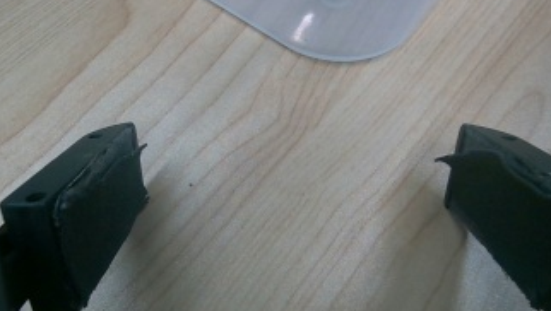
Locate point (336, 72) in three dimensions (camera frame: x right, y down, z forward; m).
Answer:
(0.019, -0.026, 0.118)

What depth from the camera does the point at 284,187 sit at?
0.10 m

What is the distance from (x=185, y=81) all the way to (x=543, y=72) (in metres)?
0.11

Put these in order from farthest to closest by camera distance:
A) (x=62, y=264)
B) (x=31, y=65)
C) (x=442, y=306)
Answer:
(x=31, y=65) > (x=442, y=306) > (x=62, y=264)

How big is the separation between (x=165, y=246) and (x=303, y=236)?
3.6 centimetres

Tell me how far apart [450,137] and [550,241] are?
4.7 centimetres

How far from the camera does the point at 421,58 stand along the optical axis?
0.12 metres

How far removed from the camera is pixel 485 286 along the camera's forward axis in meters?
0.09

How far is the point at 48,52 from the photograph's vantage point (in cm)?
11.8

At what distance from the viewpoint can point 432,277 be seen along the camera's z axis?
0.308ft

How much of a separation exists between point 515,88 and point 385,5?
50mm

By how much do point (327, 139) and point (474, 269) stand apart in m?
0.05

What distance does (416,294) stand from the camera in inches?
3.62

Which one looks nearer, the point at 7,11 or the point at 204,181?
the point at 204,181

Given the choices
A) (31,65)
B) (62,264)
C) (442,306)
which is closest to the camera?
(62,264)

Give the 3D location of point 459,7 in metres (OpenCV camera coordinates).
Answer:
(0.064, -0.052, 0.130)

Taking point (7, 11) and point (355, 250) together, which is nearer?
point (355, 250)

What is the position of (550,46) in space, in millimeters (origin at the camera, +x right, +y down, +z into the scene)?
(91, -36, 124)

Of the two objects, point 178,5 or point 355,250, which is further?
point 178,5

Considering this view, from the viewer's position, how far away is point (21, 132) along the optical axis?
0.11m

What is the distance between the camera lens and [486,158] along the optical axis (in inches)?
3.17

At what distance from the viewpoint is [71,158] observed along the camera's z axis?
74 mm
